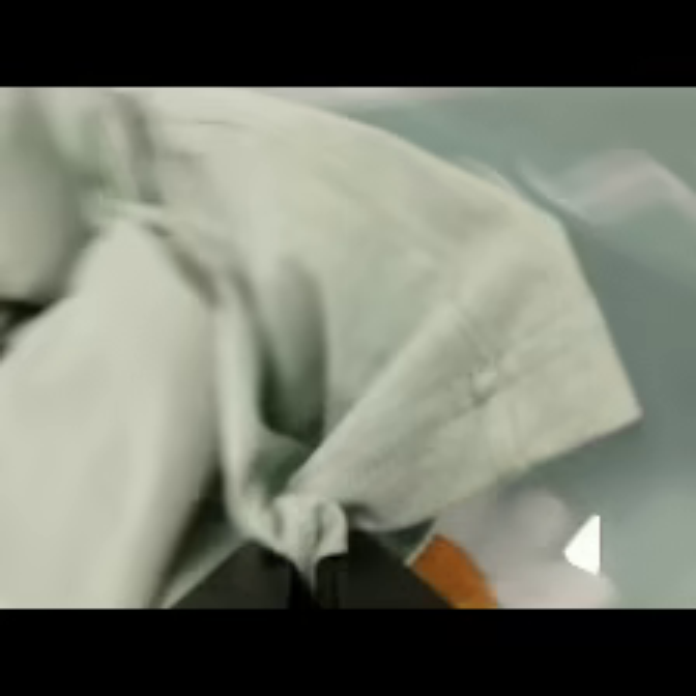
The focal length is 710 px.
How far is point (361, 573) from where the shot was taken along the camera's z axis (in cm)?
14.7

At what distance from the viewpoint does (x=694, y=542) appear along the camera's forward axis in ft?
0.48

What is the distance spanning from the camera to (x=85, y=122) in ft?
0.81

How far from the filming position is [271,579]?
5.67 inches

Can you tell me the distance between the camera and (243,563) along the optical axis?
0.15m

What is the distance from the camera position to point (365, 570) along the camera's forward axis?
148mm
